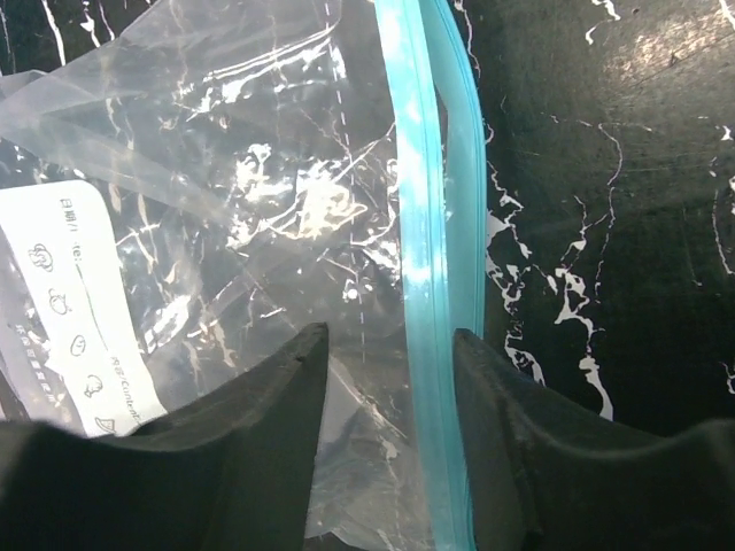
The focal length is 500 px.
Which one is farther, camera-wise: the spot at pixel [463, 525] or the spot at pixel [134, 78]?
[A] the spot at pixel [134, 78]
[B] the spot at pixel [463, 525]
A
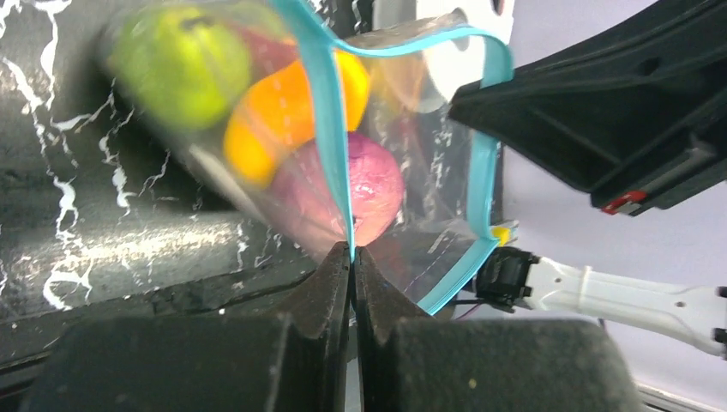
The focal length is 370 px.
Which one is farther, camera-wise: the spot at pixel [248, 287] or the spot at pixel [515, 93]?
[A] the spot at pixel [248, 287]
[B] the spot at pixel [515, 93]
A
